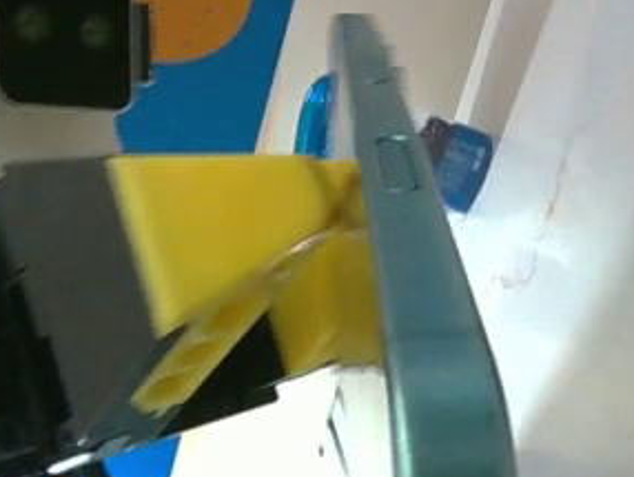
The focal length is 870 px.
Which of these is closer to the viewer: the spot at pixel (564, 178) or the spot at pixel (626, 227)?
the spot at pixel (626, 227)

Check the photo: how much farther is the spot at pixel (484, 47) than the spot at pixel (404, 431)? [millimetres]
565 mm

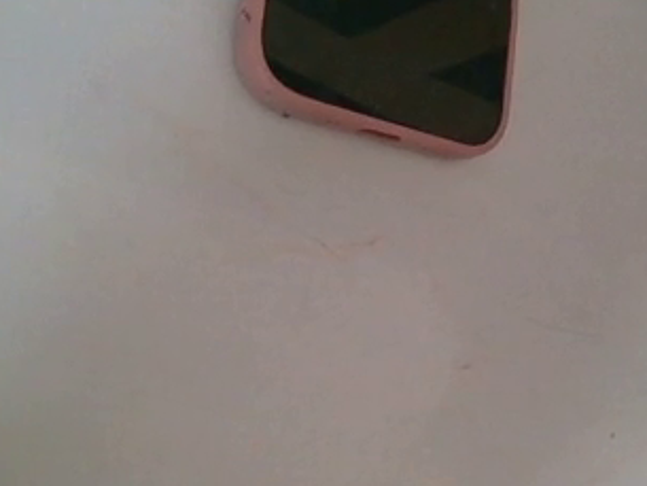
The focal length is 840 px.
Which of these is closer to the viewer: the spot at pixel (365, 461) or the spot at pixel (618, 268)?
the spot at pixel (365, 461)

